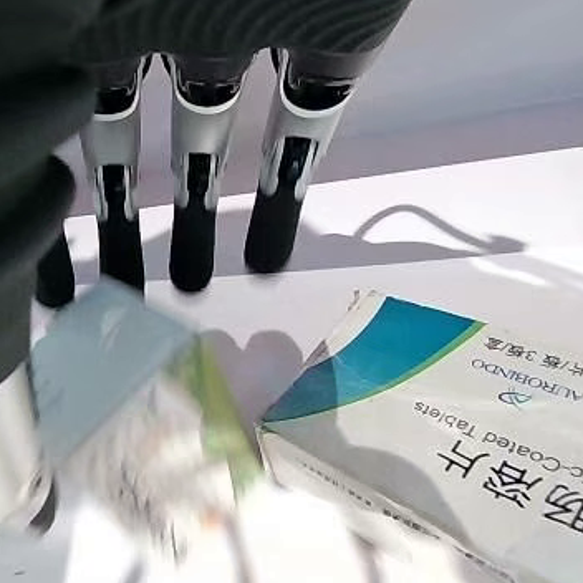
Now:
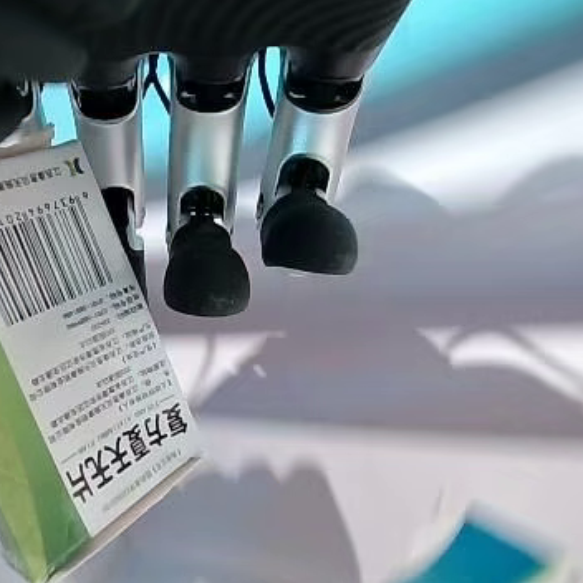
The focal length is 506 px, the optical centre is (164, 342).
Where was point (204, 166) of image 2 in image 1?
moved
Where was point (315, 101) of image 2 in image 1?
on the gripper
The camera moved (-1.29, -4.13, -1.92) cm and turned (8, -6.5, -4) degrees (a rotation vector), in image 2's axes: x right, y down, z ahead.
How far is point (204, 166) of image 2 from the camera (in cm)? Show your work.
In image 1: it moved, so can't triangulate
Depth by eye ≈ 10.0 cm
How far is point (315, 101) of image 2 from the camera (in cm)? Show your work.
In image 1: it moves with the camera, so can't triangulate
Depth by eye ≈ 8.7 cm
